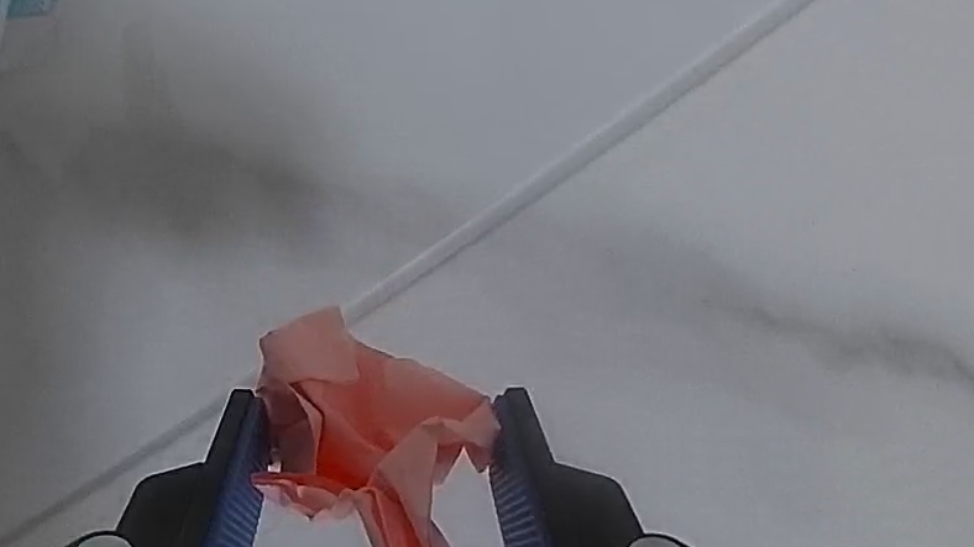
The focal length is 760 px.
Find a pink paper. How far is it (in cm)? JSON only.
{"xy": [372, 432], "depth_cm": 11.0}
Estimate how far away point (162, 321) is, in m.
0.194
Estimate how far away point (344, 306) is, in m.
0.186
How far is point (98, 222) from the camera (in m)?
0.210
